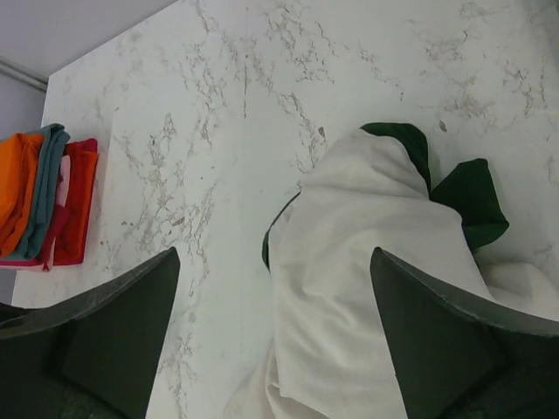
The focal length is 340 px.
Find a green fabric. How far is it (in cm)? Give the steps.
Pixel: (466, 191)
Opposite edges: (452, 171), (502, 233)
Size in the image = √((502 − 452)² + (233 − 171)²) = 80 px
Real size ≈ 6.8 cm
Distance = focal length × real size ÷ size in the image = 340 × 6.8 ÷ 80 = 28.9 cm
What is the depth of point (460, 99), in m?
0.32
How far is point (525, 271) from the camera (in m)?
0.27
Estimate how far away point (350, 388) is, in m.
0.28
